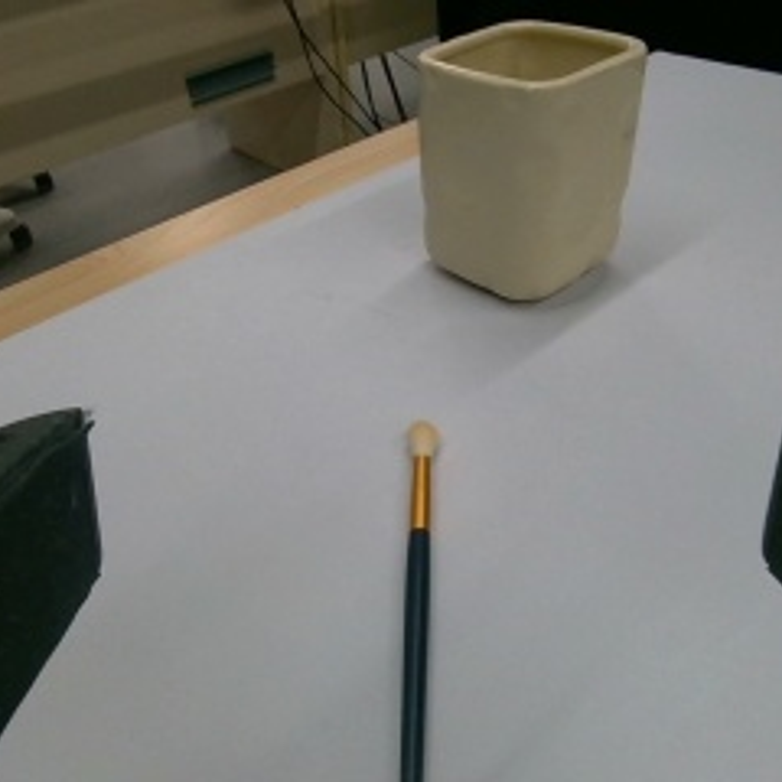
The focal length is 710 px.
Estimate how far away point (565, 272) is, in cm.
34.3
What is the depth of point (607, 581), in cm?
23.0
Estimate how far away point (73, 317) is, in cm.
38.2
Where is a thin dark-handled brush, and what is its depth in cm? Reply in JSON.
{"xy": [415, 594], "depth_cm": 22.7}
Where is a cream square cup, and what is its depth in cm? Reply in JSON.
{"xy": [532, 151], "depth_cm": 29.4}
